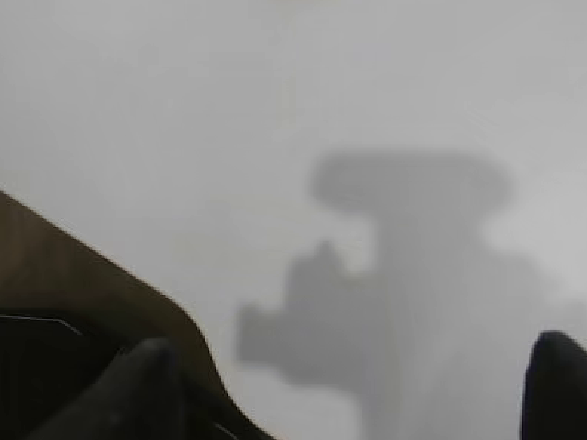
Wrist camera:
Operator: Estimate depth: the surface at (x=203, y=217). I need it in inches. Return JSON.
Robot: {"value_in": 13.0}
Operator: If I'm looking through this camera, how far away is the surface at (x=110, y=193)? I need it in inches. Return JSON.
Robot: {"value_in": 13.2}
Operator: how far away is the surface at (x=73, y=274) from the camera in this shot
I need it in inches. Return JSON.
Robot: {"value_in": 41.2}
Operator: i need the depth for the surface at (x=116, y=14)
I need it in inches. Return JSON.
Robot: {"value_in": 14.3}
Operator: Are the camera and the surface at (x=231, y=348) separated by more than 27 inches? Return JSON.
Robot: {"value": false}
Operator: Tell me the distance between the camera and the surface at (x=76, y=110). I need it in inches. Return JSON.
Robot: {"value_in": 13.8}
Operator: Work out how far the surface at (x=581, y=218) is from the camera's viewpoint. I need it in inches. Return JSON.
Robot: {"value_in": 12.4}
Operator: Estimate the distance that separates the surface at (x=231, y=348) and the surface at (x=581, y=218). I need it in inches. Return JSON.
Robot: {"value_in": 6.5}
